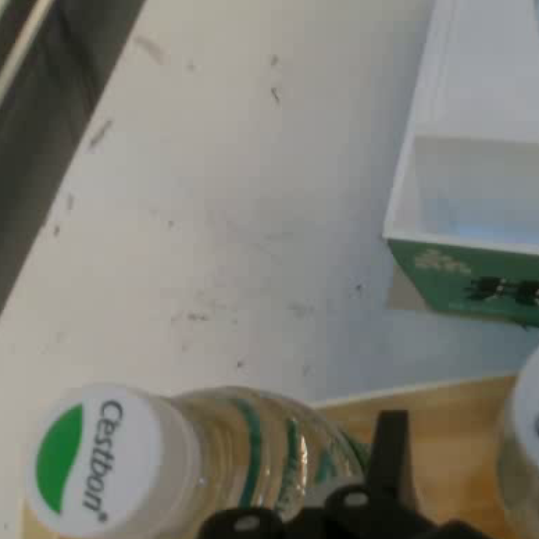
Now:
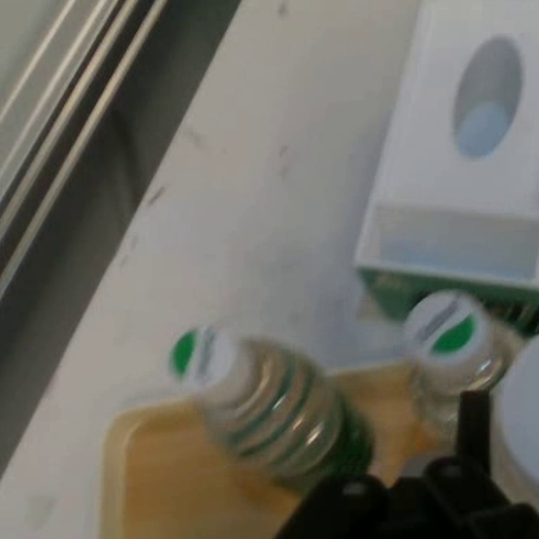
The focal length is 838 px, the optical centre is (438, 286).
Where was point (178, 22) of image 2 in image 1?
out of view
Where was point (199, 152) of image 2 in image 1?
[156, 70]
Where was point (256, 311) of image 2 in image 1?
[241, 299]
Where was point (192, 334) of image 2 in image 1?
[78, 411]
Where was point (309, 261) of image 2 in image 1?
[314, 225]
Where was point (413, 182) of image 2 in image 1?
[473, 101]
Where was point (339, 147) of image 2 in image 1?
[353, 57]
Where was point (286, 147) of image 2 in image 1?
[278, 60]
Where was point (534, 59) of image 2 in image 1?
out of view
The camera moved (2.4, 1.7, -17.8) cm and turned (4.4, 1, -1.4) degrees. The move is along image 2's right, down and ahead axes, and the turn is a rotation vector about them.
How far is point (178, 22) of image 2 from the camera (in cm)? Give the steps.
In image 1: out of view, so can't triangulate
Depth: about 90.4 cm
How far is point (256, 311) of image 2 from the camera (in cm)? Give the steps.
In image 1: (241, 299)
Lens distortion: small
Corrected for the turn = (241, 299) rotated by (-4.4, -1, 1.4) degrees = (224, 359)
Disparity in y = 359 - 311 = 48 px
Pixels from centre = 359 - 286 = 73 px
Depth = (focal length * move down - pixels from centre * move ahead) / disparity = (838 * 1.7 - 73 * (-17.8)) / 48 = (1424.6 - (-1299.4)) / 48 = 2724 / 48 = 56.8 cm
